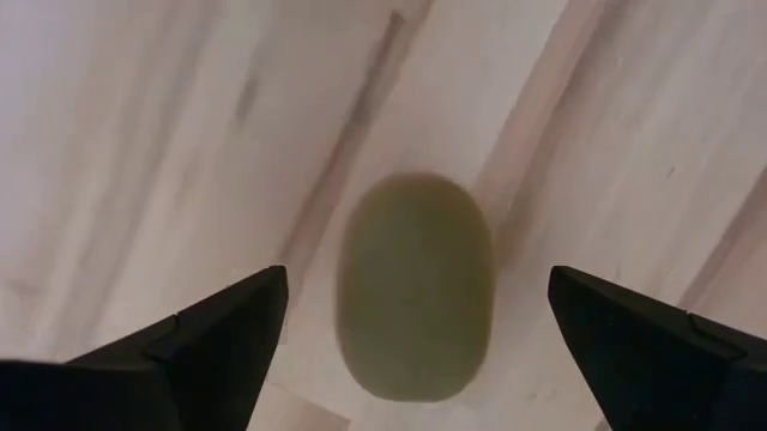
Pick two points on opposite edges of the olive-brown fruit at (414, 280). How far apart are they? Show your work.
Actual span ≈ 7.6 cm
Endpoints: (414, 172), (414, 401)
Span in the image = 401 - 172 = 229 px
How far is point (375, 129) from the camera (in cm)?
14.0
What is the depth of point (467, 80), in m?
0.136
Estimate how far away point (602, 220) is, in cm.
14.3
